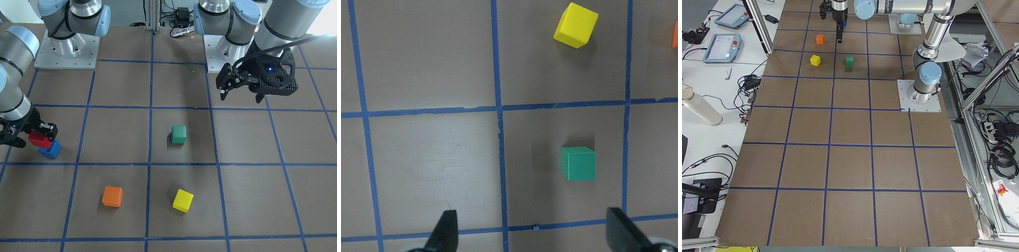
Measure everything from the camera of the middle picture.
Seen from the camera, which is farther off, the yellow cube located at (x=575, y=24) or point (x=557, y=183)? point (x=557, y=183)
I'm wondering how far the green cube located at (x=577, y=163) is from the yellow cube located at (x=575, y=24). [mm] 227 mm
What is the depth value of point (x=549, y=64), in mm? 439 mm
What's the depth of the green cube located at (x=577, y=163) in this frame, in mm? 416 mm
What's the depth of point (x=632, y=192) in this frame, in mm? 483 mm
What's the camera's distance to point (x=468, y=145), in mm? 450 mm
What's the camera depth reading for point (x=583, y=140), in mm? 462 mm
